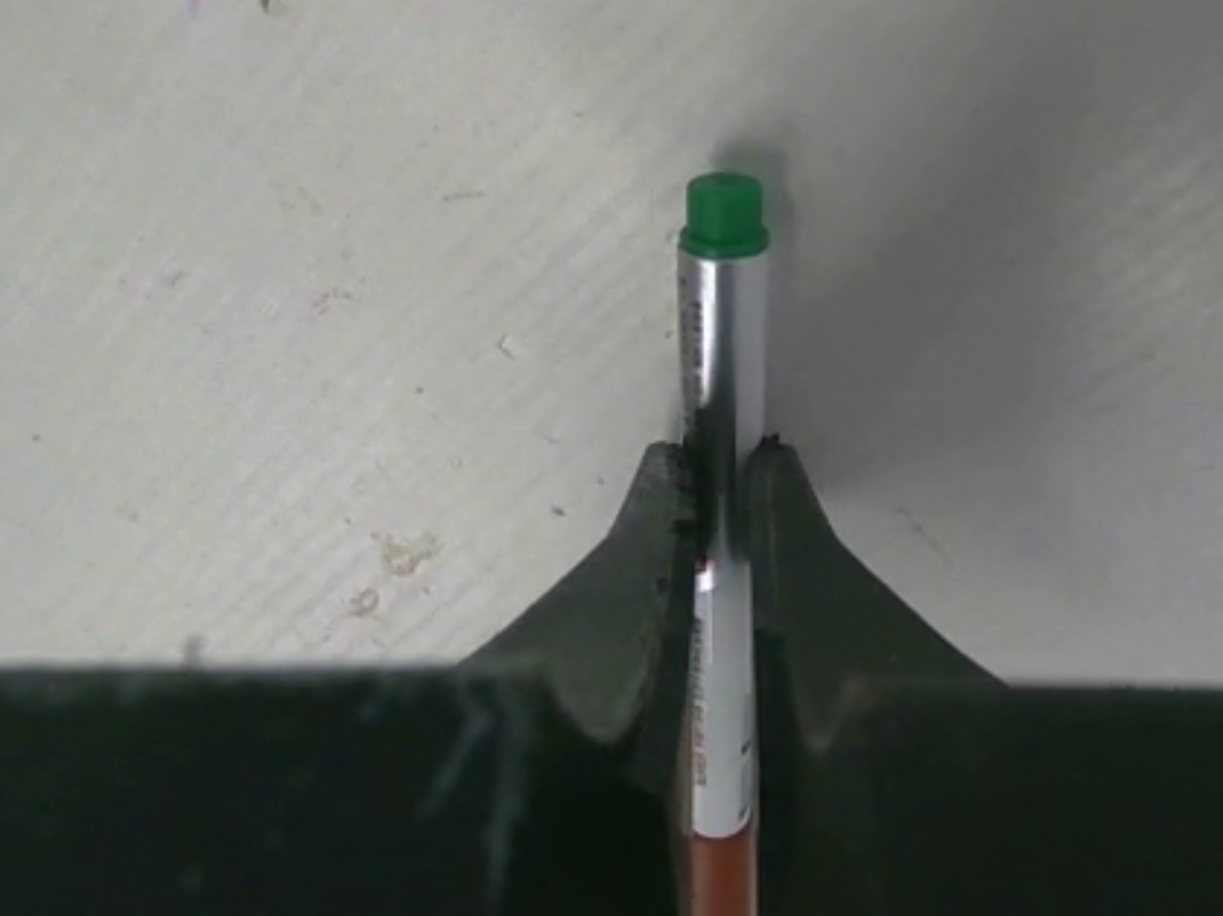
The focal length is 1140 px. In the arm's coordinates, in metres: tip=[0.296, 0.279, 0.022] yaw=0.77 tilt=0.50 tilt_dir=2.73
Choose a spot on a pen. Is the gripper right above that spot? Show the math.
Pen: at (725, 231)
Going straight down, the gripper lands at: (733, 459)
Offset right in the picture ≈ 0.002 m
Offset up in the picture ≈ 0.035 m
Picture right, in the arm's axes = (cos(yaw), sin(yaw)) = (cos(0.77), sin(0.77)) = (0.718, 0.696)
Picture up, in the arm's axes = (-sin(yaw), cos(yaw)) = (-0.696, 0.718)
Move = offset right · picture right + offset up · picture up = 0.002 · (0.718, 0.696) + 0.035 · (-0.696, 0.718) = (-0.023, 0.027) m
New position = tip + move = (0.296, 0.279) + (-0.023, 0.027) = (0.273, 0.306) m
Distance to move = √((-0.023)² + 0.027²) = 0.035 m
Lined up (within 0.02 m)? 0.035 ≥ 0.02, so no
